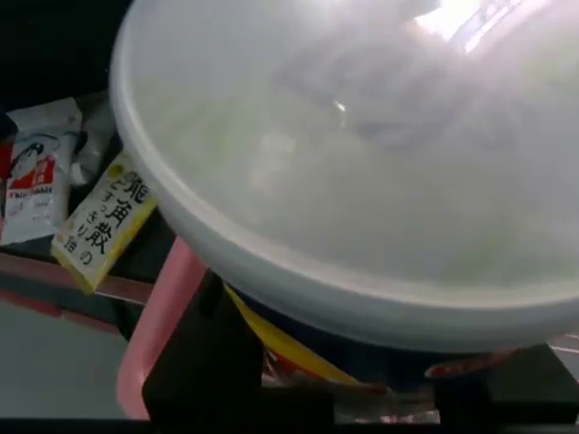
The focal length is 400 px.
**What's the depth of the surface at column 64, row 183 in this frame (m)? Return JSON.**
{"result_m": 0.57}

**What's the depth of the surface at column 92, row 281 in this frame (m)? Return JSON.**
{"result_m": 0.48}

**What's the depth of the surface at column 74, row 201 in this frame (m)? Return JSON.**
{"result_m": 0.59}

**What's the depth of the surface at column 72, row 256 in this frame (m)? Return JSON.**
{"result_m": 0.50}

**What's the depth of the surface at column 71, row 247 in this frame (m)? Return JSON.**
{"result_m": 0.51}

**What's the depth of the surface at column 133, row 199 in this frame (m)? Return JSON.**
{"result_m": 0.51}

